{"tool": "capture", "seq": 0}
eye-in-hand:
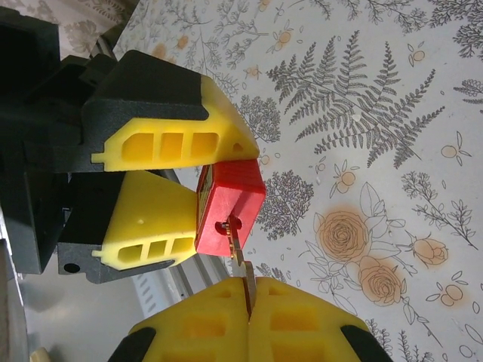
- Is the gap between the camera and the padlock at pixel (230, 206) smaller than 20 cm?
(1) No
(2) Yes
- (2)
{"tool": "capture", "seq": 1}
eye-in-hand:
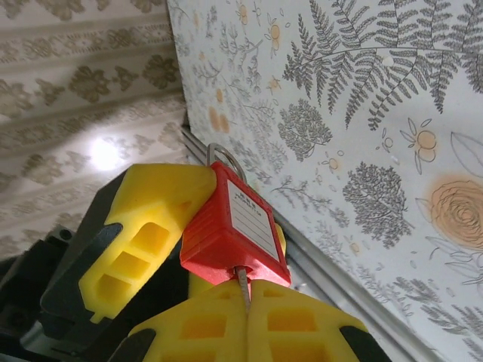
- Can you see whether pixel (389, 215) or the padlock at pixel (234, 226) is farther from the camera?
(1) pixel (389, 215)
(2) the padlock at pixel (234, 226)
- (1)
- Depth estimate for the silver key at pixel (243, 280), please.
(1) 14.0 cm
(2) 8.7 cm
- (2)
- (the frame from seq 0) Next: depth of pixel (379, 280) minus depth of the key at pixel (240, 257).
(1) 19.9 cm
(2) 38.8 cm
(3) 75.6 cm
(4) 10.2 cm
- (4)
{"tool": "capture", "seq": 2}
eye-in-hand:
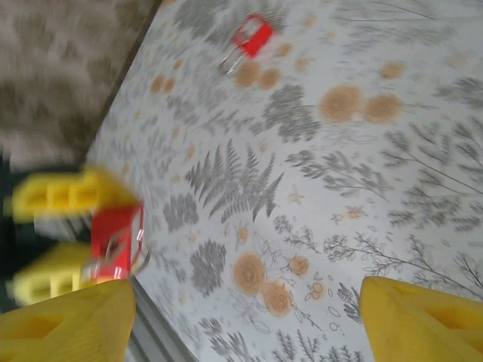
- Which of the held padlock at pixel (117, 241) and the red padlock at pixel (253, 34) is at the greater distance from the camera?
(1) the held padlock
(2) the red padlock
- (2)
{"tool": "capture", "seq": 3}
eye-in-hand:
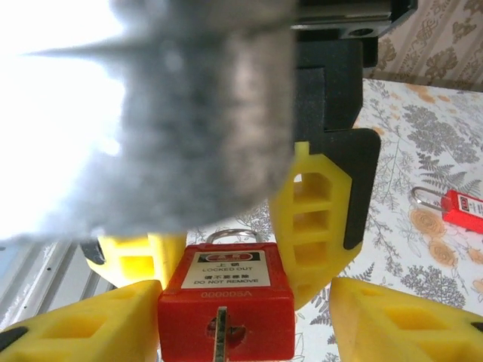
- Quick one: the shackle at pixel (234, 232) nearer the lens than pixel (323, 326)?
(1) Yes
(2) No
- (2)
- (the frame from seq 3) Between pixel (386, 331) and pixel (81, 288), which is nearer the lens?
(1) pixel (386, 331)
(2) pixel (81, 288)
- (1)
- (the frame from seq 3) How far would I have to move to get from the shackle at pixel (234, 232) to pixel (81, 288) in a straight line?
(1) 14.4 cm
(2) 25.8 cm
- (1)
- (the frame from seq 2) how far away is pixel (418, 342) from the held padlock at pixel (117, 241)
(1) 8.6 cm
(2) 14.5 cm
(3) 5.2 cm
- (2)
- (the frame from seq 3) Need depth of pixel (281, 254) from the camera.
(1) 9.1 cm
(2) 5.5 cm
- (1)
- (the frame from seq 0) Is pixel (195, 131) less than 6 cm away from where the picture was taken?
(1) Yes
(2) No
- (2)
